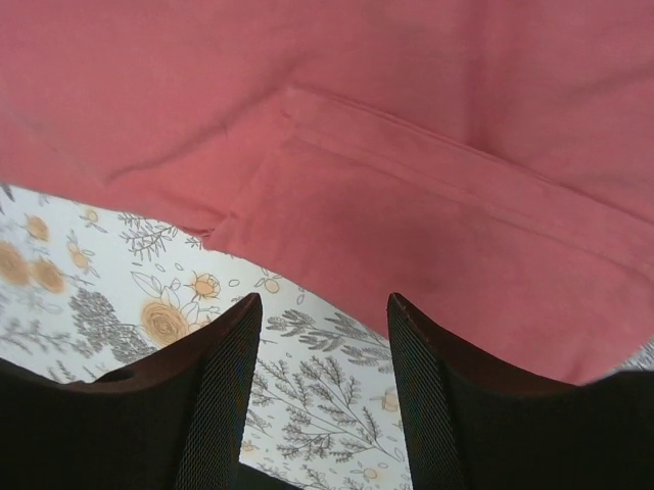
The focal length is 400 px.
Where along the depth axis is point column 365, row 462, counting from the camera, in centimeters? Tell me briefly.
Its depth is about 26.8 centimetres.
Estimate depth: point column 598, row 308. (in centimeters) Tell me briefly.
Roughly 17.4 centimetres from the viewpoint.
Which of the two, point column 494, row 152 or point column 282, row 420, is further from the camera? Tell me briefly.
Point column 282, row 420, it's more distant.
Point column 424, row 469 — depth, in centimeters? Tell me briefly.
About 9.2 centimetres.
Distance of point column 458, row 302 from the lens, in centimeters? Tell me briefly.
Maybe 18.8 centimetres.
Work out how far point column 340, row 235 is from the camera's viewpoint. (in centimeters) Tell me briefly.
It's roughly 20.6 centimetres from the lens.
